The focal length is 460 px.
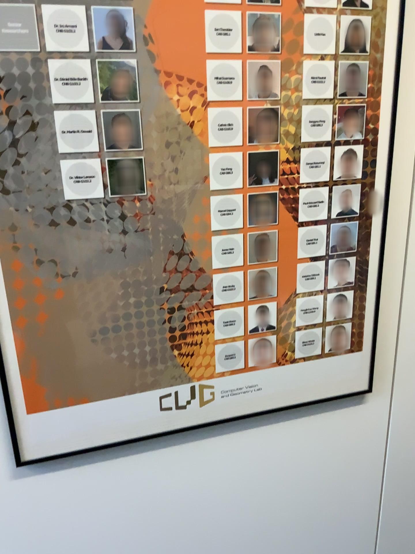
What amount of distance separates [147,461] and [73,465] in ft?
0.58

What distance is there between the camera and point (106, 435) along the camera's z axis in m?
1.08

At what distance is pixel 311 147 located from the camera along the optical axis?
40.5 inches

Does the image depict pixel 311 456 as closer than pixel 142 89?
No

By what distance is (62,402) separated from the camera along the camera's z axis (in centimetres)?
102

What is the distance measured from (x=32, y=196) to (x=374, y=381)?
1.01m

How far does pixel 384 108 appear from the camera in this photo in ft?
3.48

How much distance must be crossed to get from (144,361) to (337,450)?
66 cm

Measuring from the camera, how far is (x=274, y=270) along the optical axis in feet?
3.56

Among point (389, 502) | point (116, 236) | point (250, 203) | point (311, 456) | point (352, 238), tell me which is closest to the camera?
point (116, 236)

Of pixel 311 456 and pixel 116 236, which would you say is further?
pixel 311 456

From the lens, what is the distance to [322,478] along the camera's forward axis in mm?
1343

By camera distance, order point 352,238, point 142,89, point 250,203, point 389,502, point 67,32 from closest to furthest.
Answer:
point 67,32
point 142,89
point 250,203
point 352,238
point 389,502

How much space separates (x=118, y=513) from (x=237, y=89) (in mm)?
1052

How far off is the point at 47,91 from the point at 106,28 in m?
0.16

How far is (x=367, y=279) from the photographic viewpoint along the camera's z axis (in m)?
1.17

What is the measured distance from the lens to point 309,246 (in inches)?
43.2

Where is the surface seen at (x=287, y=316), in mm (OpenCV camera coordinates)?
(198, 110, 1129)

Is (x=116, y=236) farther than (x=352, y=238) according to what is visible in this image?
No

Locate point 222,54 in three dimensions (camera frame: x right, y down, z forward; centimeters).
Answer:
(3, -43, 92)

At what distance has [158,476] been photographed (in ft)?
3.85

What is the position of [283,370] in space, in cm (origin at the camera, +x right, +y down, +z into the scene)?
(19, 25, 117)

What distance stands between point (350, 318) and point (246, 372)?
305 mm
